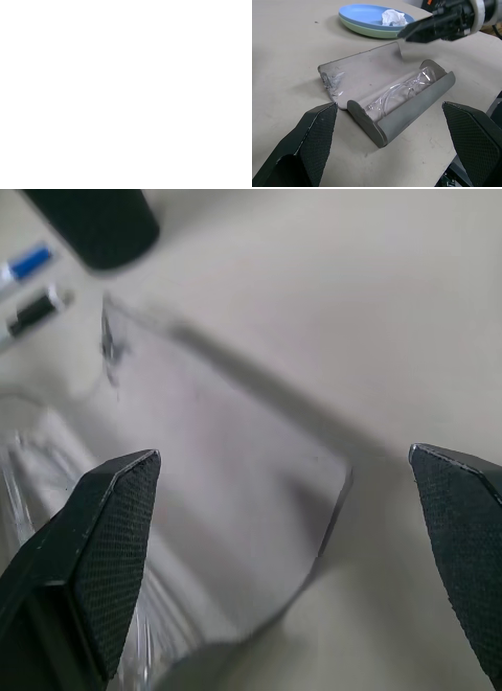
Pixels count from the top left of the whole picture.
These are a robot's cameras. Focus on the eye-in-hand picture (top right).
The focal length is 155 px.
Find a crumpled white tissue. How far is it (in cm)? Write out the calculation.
Position in the image: (393, 17)
Opposite edges: (381, 17), (405, 18)
Size in pixels = √((405 - 381)² + (18 - 17)²) = 24 px
Actual size ≈ 5.8 cm
Distance from the camera = focal length · actual size / size in pixels = 155 · 5.8 / 24 = 37.5 cm
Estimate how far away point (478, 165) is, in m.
0.067
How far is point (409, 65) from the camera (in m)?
0.278
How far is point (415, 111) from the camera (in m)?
0.163
